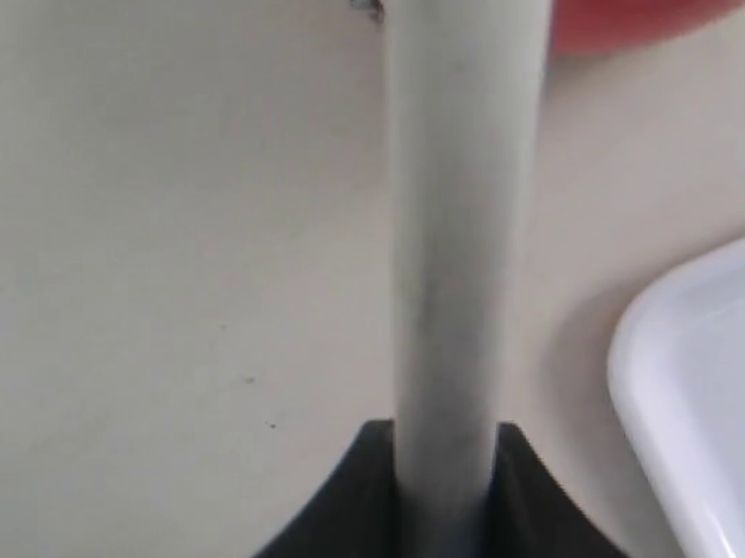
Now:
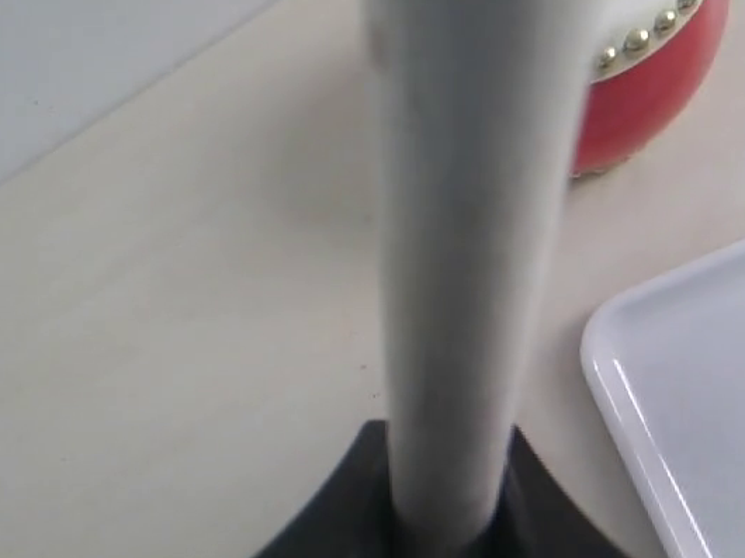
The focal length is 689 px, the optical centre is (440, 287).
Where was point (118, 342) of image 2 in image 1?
out of view
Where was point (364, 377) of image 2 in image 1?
[265, 389]
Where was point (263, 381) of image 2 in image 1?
[104, 396]
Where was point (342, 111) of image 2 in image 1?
out of view
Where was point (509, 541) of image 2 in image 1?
on the gripper
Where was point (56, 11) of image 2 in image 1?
out of view
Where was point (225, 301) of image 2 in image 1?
[16, 265]
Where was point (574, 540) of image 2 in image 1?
on the gripper
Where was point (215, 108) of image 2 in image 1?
out of view
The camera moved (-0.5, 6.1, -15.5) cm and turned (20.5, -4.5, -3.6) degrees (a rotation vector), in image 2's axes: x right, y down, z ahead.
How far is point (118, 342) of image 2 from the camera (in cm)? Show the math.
In image 1: out of view, so can't triangulate
Depth by eye: about 39.8 cm
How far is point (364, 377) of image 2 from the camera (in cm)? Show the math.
In image 1: (265, 389)
Lens distortion: small
Without the rotation = (265, 389) rotated by (-20.5, 4.5, 3.6) degrees = (289, 651)
Disparity in y = 651 - 377 = 274 px
Pixels from centre = 651 - 287 = 364 px
Depth = (focal length * move down - pixels from centre * move ahead) / disparity = (689 * 6.1 - 364 * (-15.5)) / 274 = (4202.9 - (-5642)) / 274 = 9844.9 / 274 = 35.9 cm
